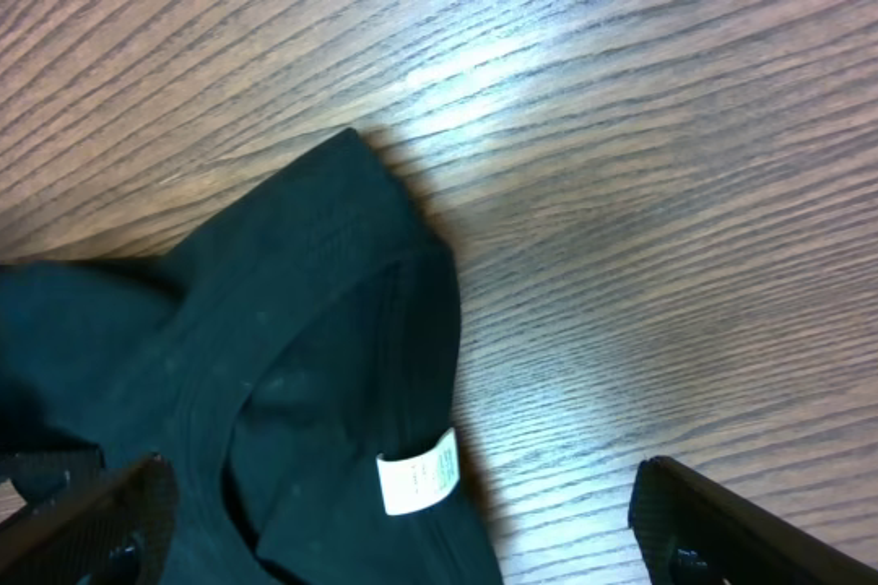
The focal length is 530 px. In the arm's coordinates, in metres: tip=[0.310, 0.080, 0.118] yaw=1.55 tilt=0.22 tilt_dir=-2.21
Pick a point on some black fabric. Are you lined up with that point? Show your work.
Black fabric: at (247, 355)
Going straight down, the gripper lands at: (461, 285)
Error right in the image ≈ -0.094 m
Error up in the image ≈ -0.037 m
Image right, in the arm's axes = (cos(yaw), sin(yaw)) = (cos(1.55), sin(1.55)) = (0.021, 1.000)
Image up, in the arm's axes = (-sin(yaw), cos(yaw)) = (-1.000, 0.021)
Move = error right × image right + error up × image up = -0.094 × (0.021, 1.000) + (-0.037) × (-1.000, 0.021) = (0.035, -0.095) m
New position = tip + move = (0.310, 0.080) + (0.035, -0.095) = (0.345, -0.015) m
Length of the move = √(0.035² + (-0.095)²) = 0.101 m
Lined up (within 0.02 m)? 0.101 ≥ 0.02, so no
